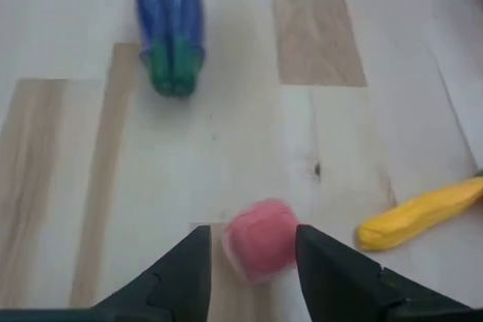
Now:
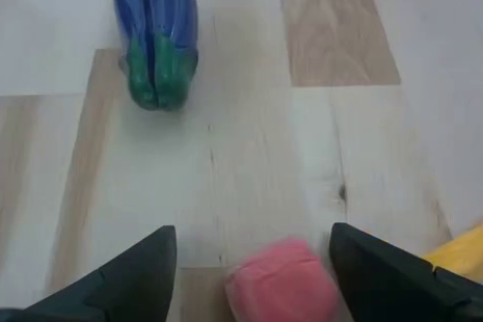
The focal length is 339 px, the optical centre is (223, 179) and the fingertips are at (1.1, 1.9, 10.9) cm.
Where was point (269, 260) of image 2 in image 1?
[258, 212]
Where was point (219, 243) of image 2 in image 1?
[221, 205]
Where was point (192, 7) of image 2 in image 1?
[202, 14]
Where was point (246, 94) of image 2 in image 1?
[242, 87]
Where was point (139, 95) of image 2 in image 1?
[160, 84]
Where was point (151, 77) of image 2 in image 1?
[170, 70]
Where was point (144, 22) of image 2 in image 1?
[164, 24]
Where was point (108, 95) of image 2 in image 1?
[126, 82]
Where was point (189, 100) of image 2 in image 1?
[196, 90]
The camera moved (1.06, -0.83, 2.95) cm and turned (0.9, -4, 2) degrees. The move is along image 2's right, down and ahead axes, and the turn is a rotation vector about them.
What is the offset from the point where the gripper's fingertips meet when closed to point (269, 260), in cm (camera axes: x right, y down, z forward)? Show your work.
Match in image 1: (258, 212)
Lens distortion: small
With the camera's turn undone = (258, 212) rotated by (-0.9, 4, -2) degrees = (283, 216)
Disparity in y = 216 - 260 = -44 px
Pixels from centre = 216 - 179 = 37 px
Depth = (focal length * move down - pixels from centre * move ahead) / disparity = (339 * (-0.83) - 37 * 2.95) / (-44) = (-281.37 - 109.15) / (-44) = -390.52 / (-44) = 8.9 cm
Right of the camera = (x - centre x) * depth / focal length = (269 - 223) * 8.9 / 339 = 1.2 cm
Down from the camera = (y - centre y) * depth / focal length = (260 - 179) * 8.9 / 339 = 2.1 cm
From the fingertips = (right, down, depth) - fingertips = (1.2, 2.1, 8.9) - (1.1, 1.9, 10.9) = (0.1, 0.2, -2.0) cm
Between the fingers? yes
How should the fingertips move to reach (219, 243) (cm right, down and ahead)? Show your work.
Match in image 1: (221, 205)
Lens distortion: small
With the camera's turn undone = (221, 205) rotated by (-0.9, 4, -2) degrees = (246, 210)
Disparity in y = 210 - 243 = -33 px
Pixels from centre = 210 - 179 = 31 px
Depth = (focal length * move down - pixels from centre * move ahead) / disparity = (339 * (-0.83) - 31 * 2.95) / (-33) = (-281.37 - 91.45) / (-33) = -372.82 / (-33) = 11.3 cm
Right of the camera = (x - centre x) * depth / focal length = (219 - 223) * 11.3 / 339 = -0.1 cm
Down from the camera = (y - centre y) * depth / focal length = (243 - 179) * 11.3 / 339 = 2.1 cm
From the fingertips = (right, down, depth) - fingertips = (-0.1, 2.1, 11.3) - (1.1, 1.9, 10.9) = (-1.2, 0.2, 0.4) cm
Between the fingers? yes
